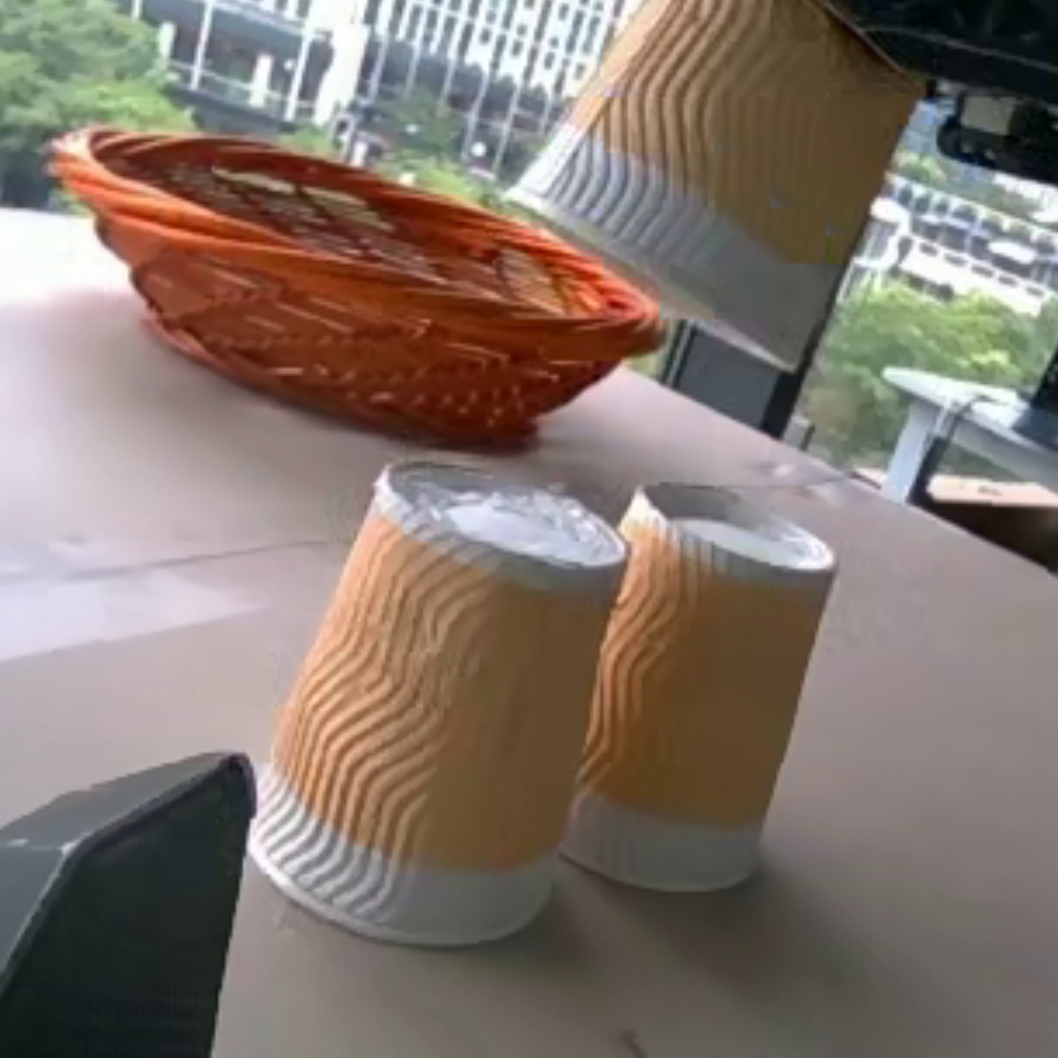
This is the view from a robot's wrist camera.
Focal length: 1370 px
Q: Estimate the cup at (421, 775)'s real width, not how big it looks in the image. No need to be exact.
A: ~6 cm
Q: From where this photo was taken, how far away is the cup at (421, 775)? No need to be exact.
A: ~27 cm
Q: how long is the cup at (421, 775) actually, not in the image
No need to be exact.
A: ~10 cm
